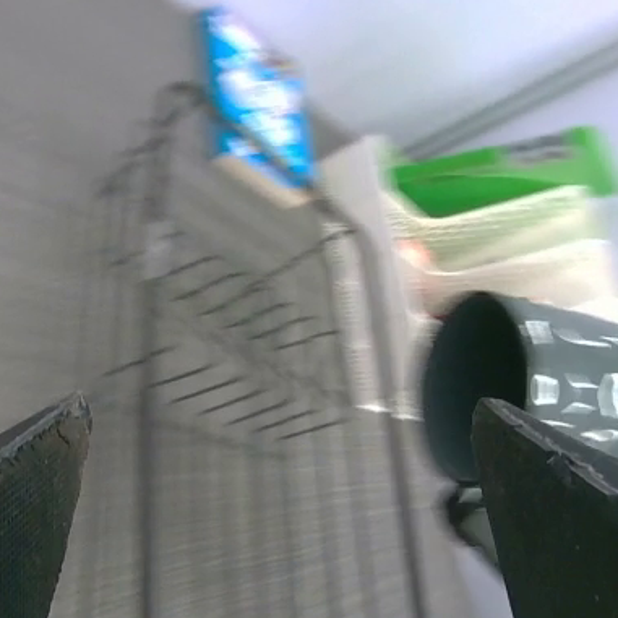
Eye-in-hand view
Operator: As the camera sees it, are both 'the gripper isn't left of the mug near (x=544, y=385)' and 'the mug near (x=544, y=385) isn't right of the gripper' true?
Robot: No.
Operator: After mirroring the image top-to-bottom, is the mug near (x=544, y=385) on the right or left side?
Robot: Right.
